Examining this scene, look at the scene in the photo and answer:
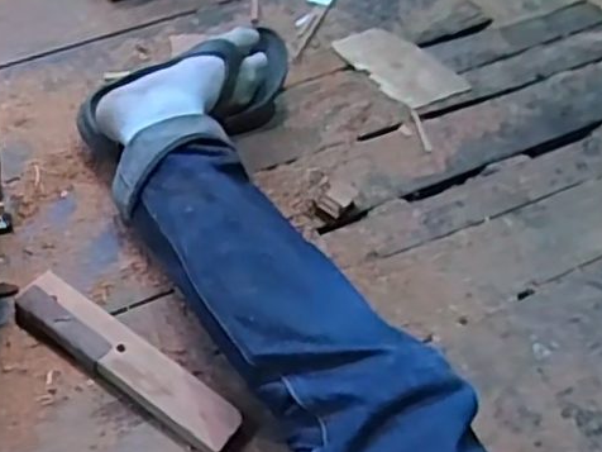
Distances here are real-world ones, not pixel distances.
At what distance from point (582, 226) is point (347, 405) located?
54.8 centimetres

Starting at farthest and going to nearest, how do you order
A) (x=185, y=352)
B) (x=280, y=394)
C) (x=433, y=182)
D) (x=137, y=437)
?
(x=433, y=182) > (x=185, y=352) > (x=137, y=437) > (x=280, y=394)

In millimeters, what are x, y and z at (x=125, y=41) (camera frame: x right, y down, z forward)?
(-237, -248, 1051)

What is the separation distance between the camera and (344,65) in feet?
3.676

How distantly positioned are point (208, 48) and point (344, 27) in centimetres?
28.4

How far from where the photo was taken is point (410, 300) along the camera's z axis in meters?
0.879

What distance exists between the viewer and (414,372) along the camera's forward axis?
1.944 feet

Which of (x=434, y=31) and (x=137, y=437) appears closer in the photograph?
(x=137, y=437)

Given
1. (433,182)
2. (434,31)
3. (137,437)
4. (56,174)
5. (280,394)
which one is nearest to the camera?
(280,394)

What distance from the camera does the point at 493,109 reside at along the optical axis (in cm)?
113.1

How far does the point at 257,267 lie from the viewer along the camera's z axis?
0.690m

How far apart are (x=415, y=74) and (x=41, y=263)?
1.917ft

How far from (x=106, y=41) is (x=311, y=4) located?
12.17 inches

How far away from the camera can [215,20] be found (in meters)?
1.110

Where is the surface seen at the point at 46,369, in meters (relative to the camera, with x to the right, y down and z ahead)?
(-0.243, 0.136, 0.716)

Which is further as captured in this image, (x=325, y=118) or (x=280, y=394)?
(x=325, y=118)

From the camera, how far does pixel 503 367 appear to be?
849mm

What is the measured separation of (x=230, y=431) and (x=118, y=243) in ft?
0.817

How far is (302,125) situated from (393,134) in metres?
0.117

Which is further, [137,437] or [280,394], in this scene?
[137,437]

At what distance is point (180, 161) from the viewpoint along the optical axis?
0.763 m

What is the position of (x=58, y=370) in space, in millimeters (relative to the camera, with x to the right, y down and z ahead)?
(-231, 138, 719)

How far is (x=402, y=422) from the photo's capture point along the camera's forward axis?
580 mm
